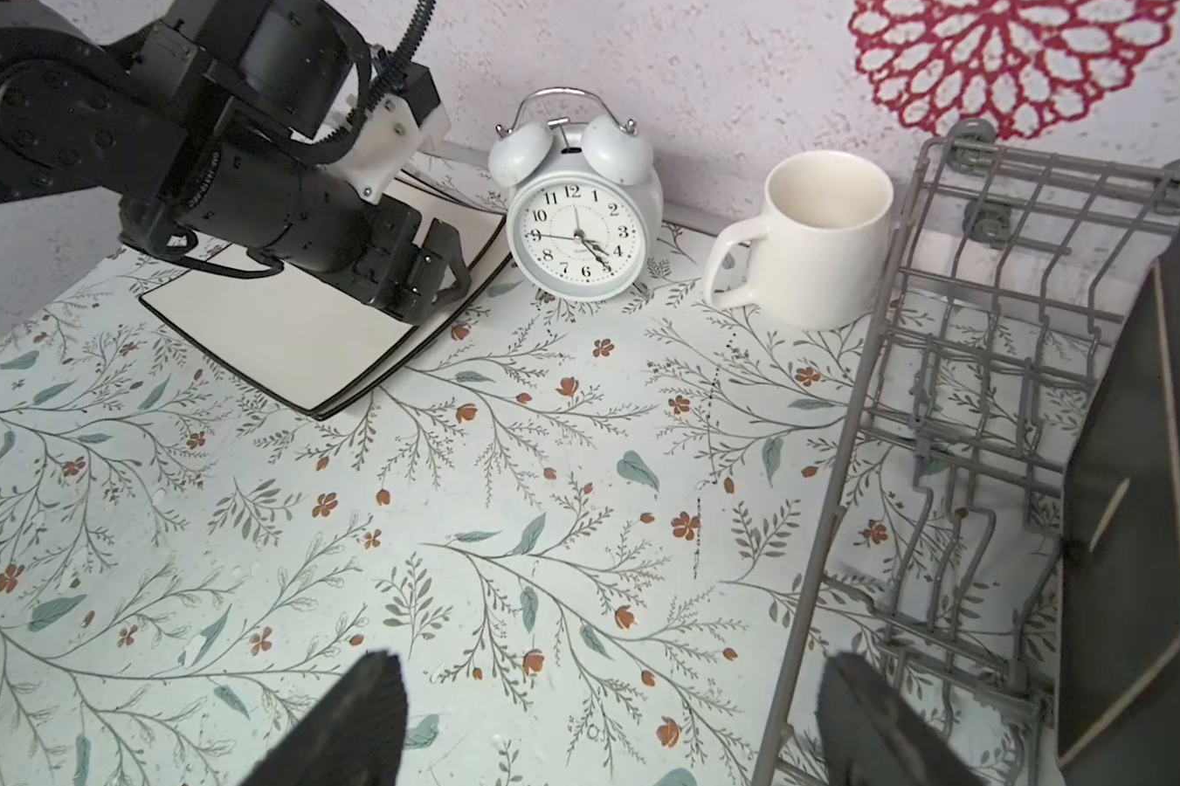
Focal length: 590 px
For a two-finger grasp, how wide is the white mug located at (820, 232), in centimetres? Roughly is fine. 10cm
